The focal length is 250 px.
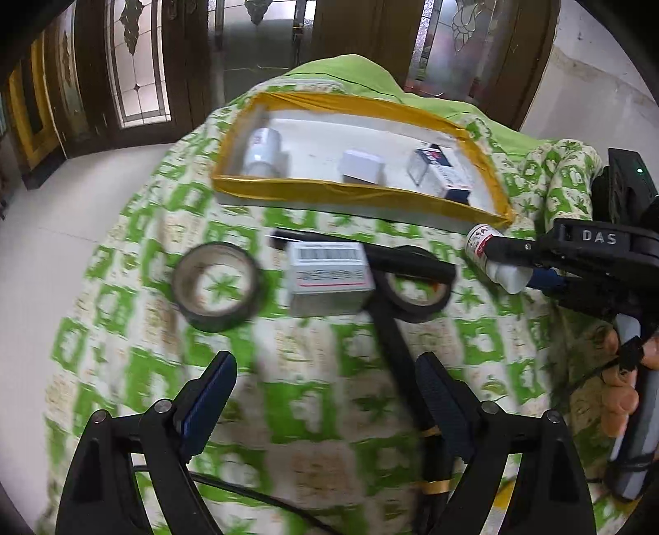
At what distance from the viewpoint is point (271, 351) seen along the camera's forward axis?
14.5 centimetres

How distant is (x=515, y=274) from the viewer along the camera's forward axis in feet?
0.483

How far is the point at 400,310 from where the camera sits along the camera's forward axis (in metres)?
0.169

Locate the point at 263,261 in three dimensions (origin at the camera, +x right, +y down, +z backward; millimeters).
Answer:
(-44, -16, -177)

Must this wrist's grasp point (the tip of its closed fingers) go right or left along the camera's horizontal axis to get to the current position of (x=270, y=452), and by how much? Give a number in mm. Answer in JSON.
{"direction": "left", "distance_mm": 29}

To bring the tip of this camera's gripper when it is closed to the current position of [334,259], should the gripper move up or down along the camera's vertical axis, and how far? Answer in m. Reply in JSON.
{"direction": "up", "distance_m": 0.049}

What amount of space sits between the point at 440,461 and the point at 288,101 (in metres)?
0.399

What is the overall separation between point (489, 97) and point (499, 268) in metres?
1.150

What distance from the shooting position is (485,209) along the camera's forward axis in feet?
0.815

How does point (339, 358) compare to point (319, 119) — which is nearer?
point (339, 358)

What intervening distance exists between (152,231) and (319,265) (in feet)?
0.430

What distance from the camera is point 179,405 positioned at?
0.067 meters

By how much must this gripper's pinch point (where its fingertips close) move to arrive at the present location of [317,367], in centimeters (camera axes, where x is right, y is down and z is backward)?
(-0.5, 1.6, -1.6)

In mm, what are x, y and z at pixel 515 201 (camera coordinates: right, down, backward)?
(263, -113, -263)

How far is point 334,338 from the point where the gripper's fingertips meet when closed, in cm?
2.9

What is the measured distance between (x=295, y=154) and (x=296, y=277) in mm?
182

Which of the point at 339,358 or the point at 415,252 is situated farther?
the point at 415,252

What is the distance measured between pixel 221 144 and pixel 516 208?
1.203 ft

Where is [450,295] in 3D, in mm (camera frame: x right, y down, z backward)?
(94, 9, -174)

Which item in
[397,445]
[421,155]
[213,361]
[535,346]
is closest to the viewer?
[213,361]

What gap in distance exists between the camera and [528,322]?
18.1cm

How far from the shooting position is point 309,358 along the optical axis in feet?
0.486

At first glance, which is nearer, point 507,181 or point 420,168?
point 420,168

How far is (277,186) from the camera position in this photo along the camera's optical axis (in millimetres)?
186

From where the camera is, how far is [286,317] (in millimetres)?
159

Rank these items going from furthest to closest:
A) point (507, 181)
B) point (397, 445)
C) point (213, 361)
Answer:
point (507, 181) → point (397, 445) → point (213, 361)

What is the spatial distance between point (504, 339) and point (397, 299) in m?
0.102
